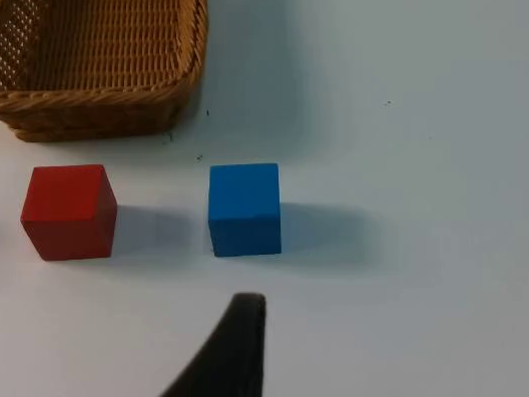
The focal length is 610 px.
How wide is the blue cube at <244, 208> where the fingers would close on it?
50 mm

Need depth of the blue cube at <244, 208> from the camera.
422 mm

